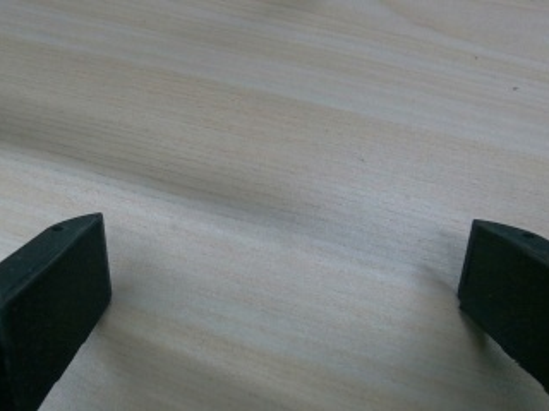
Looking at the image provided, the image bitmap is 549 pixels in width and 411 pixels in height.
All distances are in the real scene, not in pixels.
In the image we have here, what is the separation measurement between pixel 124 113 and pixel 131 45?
3.4 cm

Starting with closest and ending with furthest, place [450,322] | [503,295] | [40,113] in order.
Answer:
[503,295]
[450,322]
[40,113]

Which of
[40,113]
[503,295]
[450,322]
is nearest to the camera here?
[503,295]

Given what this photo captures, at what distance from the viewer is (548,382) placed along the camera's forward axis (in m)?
0.07

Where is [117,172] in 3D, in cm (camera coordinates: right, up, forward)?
(-4.9, 1.0, 11.3)

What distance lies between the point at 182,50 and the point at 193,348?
0.350ft

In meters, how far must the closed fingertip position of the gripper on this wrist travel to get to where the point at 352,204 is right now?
0.02

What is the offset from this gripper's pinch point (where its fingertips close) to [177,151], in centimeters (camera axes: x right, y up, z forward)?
(-3.2, 2.4, 0.5)

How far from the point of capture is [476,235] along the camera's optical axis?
0.275ft

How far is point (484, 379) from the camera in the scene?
0.307 feet

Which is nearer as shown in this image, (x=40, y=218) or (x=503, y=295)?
(x=503, y=295)

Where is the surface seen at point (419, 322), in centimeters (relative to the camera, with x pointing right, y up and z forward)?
(3.7, -3.0, 9.9)

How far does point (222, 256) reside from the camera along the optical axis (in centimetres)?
10.3

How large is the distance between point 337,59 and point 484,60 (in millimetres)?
55

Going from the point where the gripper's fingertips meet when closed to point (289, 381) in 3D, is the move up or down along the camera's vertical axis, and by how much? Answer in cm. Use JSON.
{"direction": "down", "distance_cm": 3.6}

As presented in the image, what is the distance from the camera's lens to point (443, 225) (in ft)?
0.37

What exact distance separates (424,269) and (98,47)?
138mm

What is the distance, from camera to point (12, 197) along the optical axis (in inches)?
4.20

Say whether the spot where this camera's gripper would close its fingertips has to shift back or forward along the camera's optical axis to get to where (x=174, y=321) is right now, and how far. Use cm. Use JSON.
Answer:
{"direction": "back", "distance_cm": 1.9}

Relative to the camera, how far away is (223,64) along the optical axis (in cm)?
13.7

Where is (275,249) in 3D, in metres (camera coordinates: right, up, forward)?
(0.000, -0.012, 0.105)

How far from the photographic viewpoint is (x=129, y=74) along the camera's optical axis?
132mm

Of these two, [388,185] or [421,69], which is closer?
[388,185]

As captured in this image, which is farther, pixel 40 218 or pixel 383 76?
pixel 383 76

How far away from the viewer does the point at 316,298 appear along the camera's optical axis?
10.0cm
